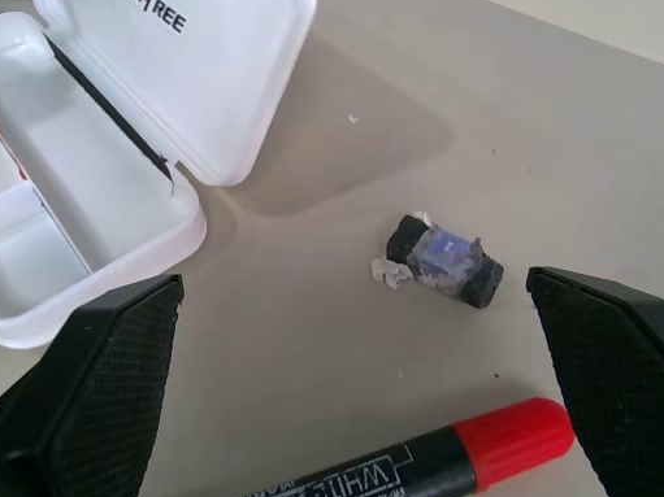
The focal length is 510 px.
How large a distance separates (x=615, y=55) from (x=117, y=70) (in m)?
0.239

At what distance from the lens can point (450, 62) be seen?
253mm

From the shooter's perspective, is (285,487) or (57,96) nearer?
(285,487)

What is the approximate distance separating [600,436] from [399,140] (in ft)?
0.544

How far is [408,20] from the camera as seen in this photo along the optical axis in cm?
27.4

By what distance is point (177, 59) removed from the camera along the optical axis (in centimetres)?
19.5

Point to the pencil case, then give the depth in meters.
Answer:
(156, 75), 0.207 meters

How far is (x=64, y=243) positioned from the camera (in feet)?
0.644

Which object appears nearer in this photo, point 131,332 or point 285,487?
point 131,332

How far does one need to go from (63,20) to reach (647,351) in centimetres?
28.5

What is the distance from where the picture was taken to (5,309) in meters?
0.178

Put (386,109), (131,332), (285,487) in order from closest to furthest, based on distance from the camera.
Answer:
(131,332)
(285,487)
(386,109)

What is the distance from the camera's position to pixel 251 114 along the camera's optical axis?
0.555 ft

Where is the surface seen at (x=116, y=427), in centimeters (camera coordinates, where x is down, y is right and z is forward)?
(2.4, -2.9, 6.8)

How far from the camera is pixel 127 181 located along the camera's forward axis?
0.214 meters

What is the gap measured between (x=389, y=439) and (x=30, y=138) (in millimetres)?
205

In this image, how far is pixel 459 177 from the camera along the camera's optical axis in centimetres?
21.1

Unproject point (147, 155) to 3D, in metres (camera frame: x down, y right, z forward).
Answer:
(-0.040, -0.078, 0.213)
